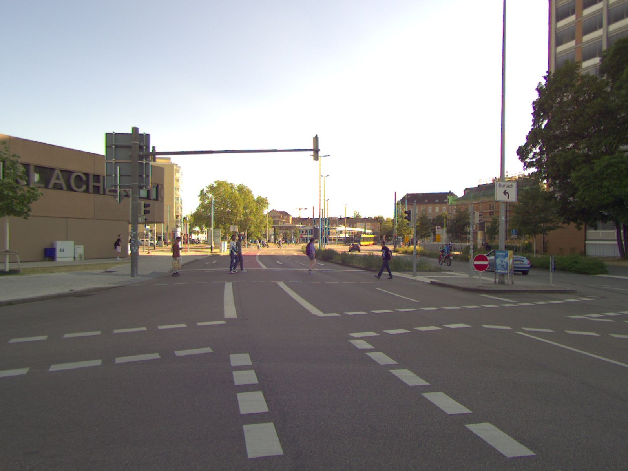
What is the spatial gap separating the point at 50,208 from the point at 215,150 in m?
15.7

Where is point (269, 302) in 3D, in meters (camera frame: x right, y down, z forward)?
(-1.06, 1.53, 9.13)

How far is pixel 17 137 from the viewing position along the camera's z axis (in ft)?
77.3

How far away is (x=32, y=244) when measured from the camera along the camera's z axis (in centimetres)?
2431

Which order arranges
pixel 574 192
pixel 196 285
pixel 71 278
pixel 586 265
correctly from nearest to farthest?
pixel 196 285 < pixel 71 278 < pixel 586 265 < pixel 574 192

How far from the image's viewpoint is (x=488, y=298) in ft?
36.4

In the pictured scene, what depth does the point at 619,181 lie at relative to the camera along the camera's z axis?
2680cm

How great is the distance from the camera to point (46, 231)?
987 inches

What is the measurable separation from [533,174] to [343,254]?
19706 millimetres

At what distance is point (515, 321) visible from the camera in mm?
7837

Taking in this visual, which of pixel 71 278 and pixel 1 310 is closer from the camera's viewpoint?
pixel 1 310

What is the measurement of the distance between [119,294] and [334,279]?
298 inches

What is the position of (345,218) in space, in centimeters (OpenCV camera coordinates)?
(581, -307, 7225)

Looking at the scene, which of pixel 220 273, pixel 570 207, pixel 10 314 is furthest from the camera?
pixel 570 207

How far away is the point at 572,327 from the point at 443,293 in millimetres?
4553

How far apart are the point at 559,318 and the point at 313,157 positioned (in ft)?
40.5

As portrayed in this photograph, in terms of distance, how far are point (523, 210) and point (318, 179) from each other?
25.4m

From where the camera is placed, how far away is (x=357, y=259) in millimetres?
25959

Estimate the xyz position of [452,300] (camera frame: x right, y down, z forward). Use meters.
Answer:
(3.70, 1.67, 10.49)

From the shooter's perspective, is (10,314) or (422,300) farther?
(422,300)

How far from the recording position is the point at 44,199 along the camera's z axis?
81.7 ft

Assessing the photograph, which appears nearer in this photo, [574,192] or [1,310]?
[1,310]

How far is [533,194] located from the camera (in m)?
30.0
